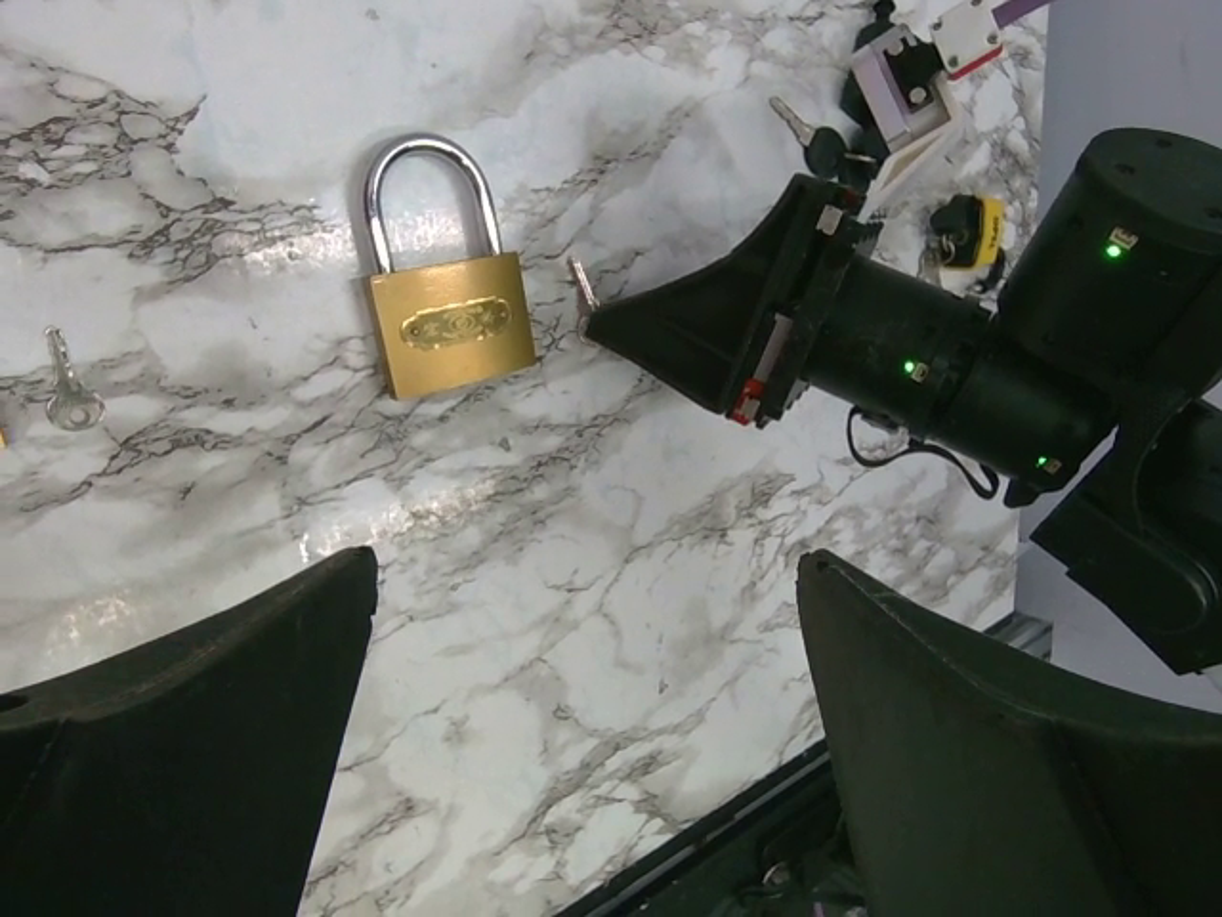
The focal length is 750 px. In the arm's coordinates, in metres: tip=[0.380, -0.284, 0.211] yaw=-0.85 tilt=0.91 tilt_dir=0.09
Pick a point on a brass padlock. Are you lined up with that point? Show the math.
Brass padlock: pixel (451, 323)
Going straight down, the gripper lands at: (310, 445)
Gap right in the picture ≈ 0.054 m
Gap up in the picture ≈ 0.048 m
Picture right, in the arm's axes = (cos(yaw), sin(yaw)) = (cos(-0.85), sin(-0.85)) = (0.660, -0.751)
Picture up, in the arm's axes = (-sin(yaw), cos(yaw)) = (0.751, 0.660)
Move = gap right · picture right + gap up · picture up = 0.054 · (0.660, -0.751) + 0.048 · (0.751, 0.660) = (0.072, -0.009) m
Goal = tip + move = (0.380, -0.284) + (0.072, -0.009) = (0.452, -0.293) m
Distance to move = √(0.072² + (-0.009)²) = 0.073 m
Lined up (within 0.02 m)? 0.073 ≥ 0.02, so no
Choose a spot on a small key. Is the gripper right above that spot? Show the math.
Small key: pixel (73, 409)
Going straight down, the gripper lands at: (310, 445)
Gap right in the picture ≈ -0.076 m
Gap up in the picture ≈ 0.020 m
Picture right, in the arm's axes = (cos(yaw), sin(yaw)) = (cos(-0.85), sin(-0.85)) = (0.660, -0.751)
Picture up, in the arm's axes = (-sin(yaw), cos(yaw)) = (0.751, 0.660)
Move = gap right · picture right + gap up · picture up = -0.076 · (0.660, -0.751) + 0.020 · (0.751, 0.660) = (-0.035, 0.070) m
Goal = tip + move = (0.380, -0.284) + (-0.035, 0.070) = (0.345, -0.214) m
Distance to move = √((-0.035)² + 0.070²) = 0.078 m
Lined up (within 0.02 m)? 0.078 ≥ 0.02, so no
